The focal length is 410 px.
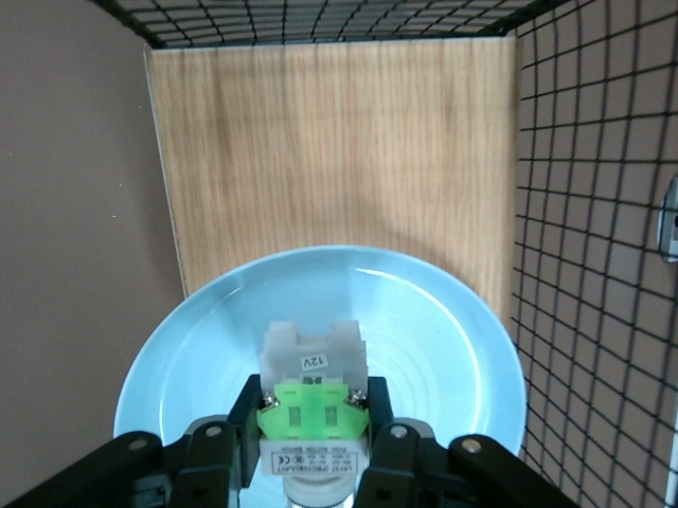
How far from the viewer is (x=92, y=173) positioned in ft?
0.997

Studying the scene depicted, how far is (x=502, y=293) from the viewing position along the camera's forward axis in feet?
0.667

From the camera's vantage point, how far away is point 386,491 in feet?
0.284

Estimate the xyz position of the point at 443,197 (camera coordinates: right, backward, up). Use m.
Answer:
(0.046, -0.186, 0.028)

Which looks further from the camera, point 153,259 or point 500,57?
point 153,259

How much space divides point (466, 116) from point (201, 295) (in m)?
0.133

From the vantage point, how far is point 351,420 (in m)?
0.136

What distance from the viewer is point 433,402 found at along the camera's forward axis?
208 millimetres

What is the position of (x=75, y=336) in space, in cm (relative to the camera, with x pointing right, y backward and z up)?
(-21.7, -33.2, -6.3)

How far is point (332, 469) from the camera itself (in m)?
0.138

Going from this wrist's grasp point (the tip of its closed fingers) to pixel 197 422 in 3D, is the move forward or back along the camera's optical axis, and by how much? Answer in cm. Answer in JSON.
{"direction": "back", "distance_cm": 4.0}

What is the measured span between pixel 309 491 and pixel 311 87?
15.0cm

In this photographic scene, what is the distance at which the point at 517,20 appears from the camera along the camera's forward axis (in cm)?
17.2

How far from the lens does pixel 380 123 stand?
0.172m

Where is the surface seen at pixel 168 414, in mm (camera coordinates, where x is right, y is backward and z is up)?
(-76, -179, -68)

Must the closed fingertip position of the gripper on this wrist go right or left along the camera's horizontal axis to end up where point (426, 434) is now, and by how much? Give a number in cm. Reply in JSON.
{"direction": "right", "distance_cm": 3.5}

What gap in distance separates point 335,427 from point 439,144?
4.81 inches

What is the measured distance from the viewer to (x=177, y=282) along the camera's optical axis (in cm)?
33.2

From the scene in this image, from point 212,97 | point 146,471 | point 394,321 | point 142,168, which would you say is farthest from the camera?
point 142,168

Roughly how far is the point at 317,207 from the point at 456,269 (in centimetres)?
7.3

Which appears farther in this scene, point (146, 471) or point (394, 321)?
point (394, 321)

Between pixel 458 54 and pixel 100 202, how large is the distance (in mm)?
275

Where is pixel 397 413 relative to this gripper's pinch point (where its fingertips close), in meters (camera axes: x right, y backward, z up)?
(0.038, -0.044, -0.016)

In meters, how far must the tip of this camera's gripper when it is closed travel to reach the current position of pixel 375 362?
0.044

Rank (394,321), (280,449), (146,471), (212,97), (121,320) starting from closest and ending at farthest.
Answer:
(146,471) < (280,449) < (212,97) < (394,321) < (121,320)

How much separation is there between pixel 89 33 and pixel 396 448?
1.082ft
